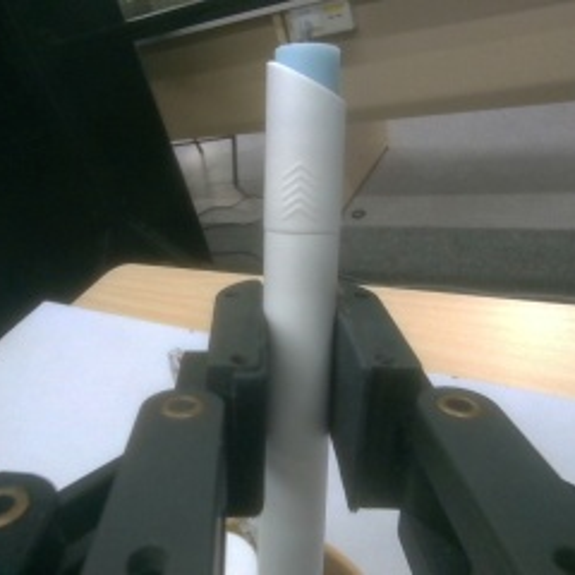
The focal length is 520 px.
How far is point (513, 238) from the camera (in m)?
1.474
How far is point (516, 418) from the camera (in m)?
0.270
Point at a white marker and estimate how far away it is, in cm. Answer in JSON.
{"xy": [305, 125], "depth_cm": 7.9}
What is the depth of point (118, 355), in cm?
41.7
